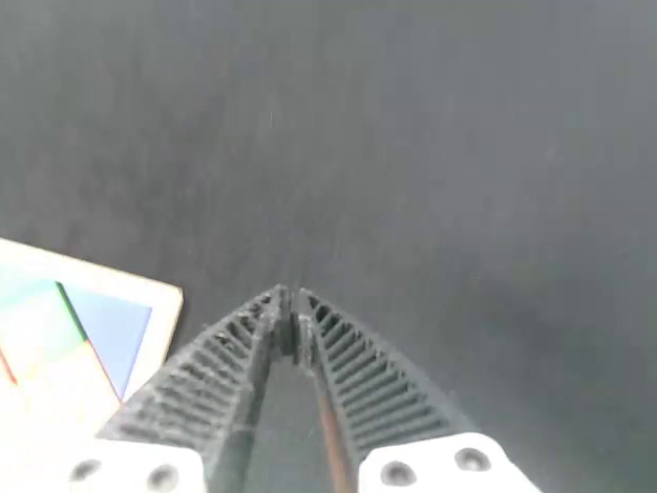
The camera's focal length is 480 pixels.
point (353, 459) depth estimate: 8 cm
point (360, 79) z-depth: 27 cm
viewer distance to point (178, 46): 26 cm
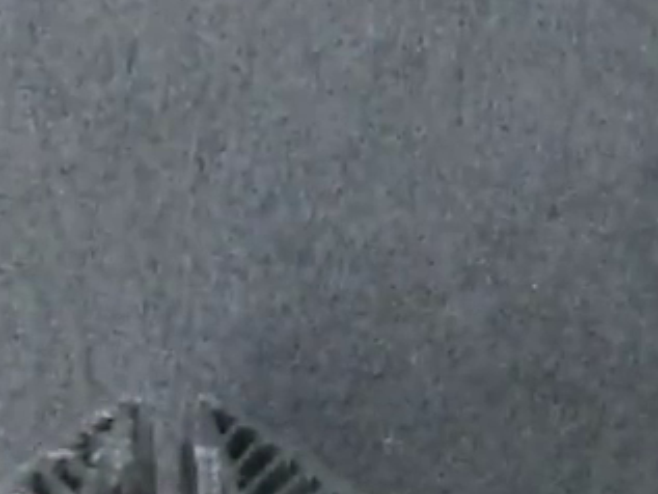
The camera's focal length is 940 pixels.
point (308, 108) depth estimate: 14 cm
point (592, 414) z-depth: 15 cm
viewer distance to point (88, 262): 14 cm
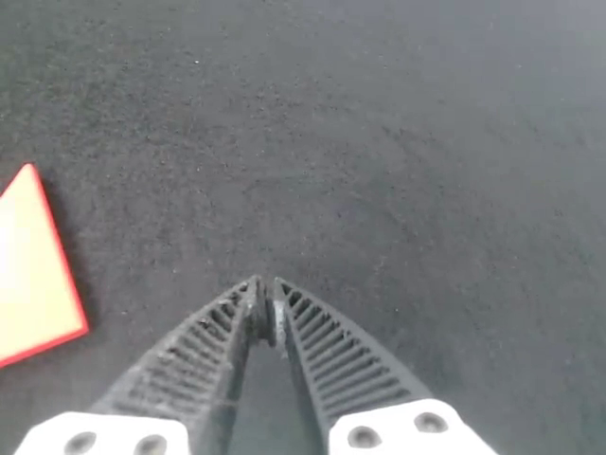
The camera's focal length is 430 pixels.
point (169, 198) depth estimate: 17 cm
point (60, 167) z-depth: 17 cm
viewer distance to point (426, 99): 22 cm
